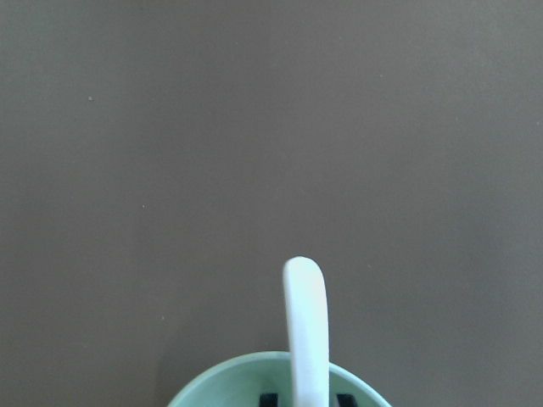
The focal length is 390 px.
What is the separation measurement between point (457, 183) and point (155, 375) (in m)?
0.231

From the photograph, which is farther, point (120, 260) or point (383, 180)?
point (120, 260)

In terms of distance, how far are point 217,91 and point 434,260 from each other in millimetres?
187

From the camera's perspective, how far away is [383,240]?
24.5 centimetres

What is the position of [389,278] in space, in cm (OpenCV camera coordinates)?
(7.2, 4.7, 24.1)

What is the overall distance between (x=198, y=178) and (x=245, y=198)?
1.52 inches

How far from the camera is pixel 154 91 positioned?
297 mm

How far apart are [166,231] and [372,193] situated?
0.469ft

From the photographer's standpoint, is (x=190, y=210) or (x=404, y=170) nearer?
(x=404, y=170)

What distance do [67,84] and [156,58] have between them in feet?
0.258

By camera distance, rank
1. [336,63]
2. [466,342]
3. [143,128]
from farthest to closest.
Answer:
[143,128], [336,63], [466,342]

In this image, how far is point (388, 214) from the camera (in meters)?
0.247

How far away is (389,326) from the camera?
0.775ft

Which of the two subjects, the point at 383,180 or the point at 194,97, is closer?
the point at 383,180

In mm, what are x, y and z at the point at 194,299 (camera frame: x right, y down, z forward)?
(-52, 66, 264)

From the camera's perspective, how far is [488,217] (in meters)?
0.235

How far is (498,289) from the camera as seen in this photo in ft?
0.746

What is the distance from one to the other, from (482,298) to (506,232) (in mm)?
41

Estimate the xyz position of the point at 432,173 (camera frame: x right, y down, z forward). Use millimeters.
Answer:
(100, -18, 245)

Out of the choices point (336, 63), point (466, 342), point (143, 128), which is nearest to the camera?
point (466, 342)

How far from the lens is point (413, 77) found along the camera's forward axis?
0.845ft

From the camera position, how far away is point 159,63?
0.300 m

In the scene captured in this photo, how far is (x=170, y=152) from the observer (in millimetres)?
286
